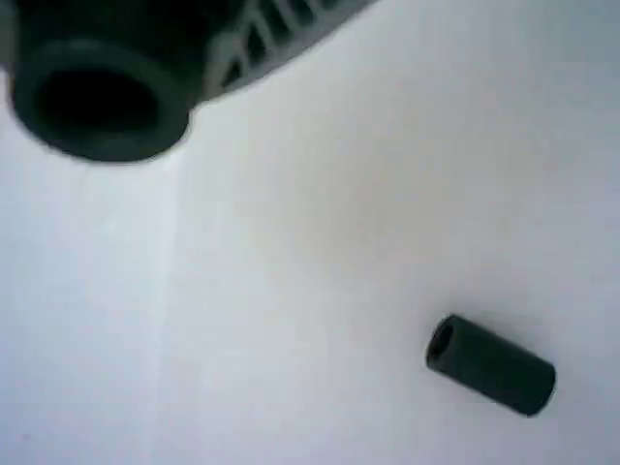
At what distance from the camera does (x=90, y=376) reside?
0.815 feet

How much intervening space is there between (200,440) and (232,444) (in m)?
0.018

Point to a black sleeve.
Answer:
(97,97)

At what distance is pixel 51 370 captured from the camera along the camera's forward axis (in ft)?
0.814

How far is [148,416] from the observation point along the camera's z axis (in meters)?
0.244

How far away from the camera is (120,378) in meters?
0.249

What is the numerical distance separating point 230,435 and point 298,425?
38mm

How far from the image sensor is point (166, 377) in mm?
251

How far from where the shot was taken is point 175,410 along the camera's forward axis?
0.246m

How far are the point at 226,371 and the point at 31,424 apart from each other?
10.7 centimetres

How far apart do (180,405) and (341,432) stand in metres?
0.092

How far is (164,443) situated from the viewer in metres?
0.240

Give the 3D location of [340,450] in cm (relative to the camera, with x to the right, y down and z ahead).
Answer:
(1.1, 12.2, 24.5)

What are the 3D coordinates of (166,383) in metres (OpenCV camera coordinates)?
(-0.088, 0.086, 0.250)

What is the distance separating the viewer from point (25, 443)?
23.4 cm
